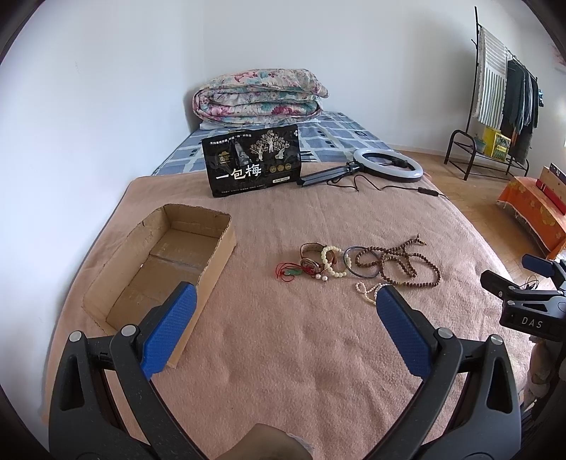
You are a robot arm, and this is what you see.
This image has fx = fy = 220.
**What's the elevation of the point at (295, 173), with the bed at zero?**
It's 2.3 cm up.

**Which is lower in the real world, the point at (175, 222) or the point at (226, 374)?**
The point at (226, 374) is lower.

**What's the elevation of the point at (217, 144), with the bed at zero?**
Its height is 12.4 cm.

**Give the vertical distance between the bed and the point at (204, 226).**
Its height is 2.7 cm.

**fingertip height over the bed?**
The tips are 17.0 cm up.

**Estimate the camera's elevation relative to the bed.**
The camera is at 28.0 cm.

